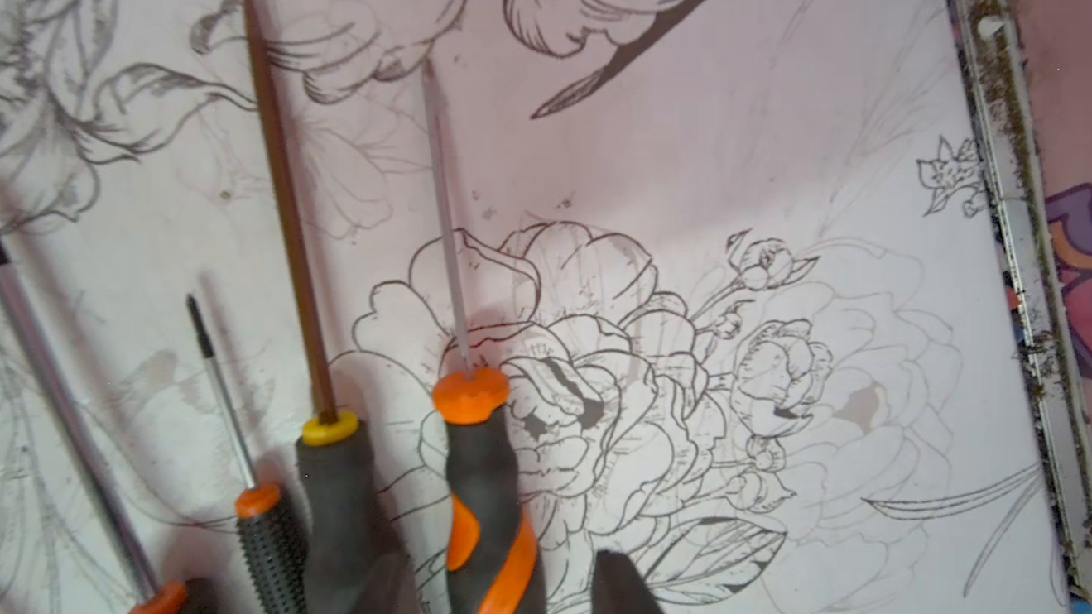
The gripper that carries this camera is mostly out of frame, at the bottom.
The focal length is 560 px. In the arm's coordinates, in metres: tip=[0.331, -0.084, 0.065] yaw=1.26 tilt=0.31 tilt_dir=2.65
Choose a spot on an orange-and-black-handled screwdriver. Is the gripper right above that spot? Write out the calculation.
Orange-and-black-handled screwdriver: at (265, 520)
Where the gripper would land: (496, 465)
Error right in the picture ≈ -0.059 m
Error up in the picture ≈ -0.017 m
Picture right, in the arm's axes = (cos(yaw), sin(yaw)) = (cos(1.26), sin(1.26)) = (0.306, 0.952)
Picture up, in the arm's axes = (-sin(yaw), cos(yaw)) = (-0.952, 0.306)
Move = error right × picture right + error up × picture up = -0.059 × (0.306, 0.952) + (-0.017) × (-0.952, 0.306) = (-0.002, -0.061) m
Goal = tip + move = (0.331, -0.084) + (-0.002, -0.061) = (0.329, -0.145) m
Length of the move = √((-0.002)² + (-0.061)²) = 0.061 m
Lined up (within 0.02 m)? 0.061 ≥ 0.02, so no
